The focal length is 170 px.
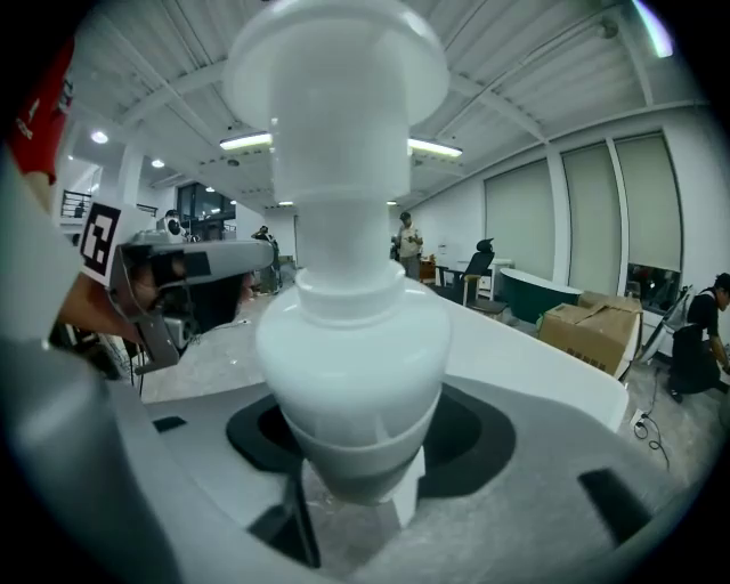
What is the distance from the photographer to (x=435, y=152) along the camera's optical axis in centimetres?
265.3

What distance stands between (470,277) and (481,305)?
0.980 feet

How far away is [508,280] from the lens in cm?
207.7

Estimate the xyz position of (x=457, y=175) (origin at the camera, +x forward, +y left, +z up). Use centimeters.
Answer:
(311.2, -199.8, 247.4)

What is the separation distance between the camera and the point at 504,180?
244.3cm

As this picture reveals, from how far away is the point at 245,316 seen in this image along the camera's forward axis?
2.57 m

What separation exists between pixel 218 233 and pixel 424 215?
8.55 metres

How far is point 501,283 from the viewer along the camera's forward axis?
8.312 ft

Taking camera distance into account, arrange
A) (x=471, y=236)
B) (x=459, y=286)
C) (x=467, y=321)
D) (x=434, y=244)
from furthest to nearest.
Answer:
(x=434, y=244) → (x=471, y=236) → (x=459, y=286) → (x=467, y=321)

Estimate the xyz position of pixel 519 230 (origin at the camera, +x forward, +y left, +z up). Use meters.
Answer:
(2.368, -2.702, 1.009)

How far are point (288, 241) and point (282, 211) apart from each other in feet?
3.69

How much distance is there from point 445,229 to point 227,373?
5096mm

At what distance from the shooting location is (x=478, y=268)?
1.80 metres

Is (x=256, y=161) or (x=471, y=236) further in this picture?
(x=471, y=236)

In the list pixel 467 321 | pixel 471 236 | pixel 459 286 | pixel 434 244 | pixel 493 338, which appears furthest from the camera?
pixel 434 244

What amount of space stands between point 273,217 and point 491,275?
683.0 cm

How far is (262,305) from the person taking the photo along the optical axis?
3.29m

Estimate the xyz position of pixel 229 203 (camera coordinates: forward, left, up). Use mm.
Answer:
(5832, 5892, 3645)

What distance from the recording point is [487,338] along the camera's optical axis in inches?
25.53

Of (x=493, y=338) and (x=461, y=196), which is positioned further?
(x=461, y=196)

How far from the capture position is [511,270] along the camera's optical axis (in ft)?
7.49

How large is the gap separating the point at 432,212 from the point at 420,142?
299.4 cm

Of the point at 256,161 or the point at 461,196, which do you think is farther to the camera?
the point at 461,196
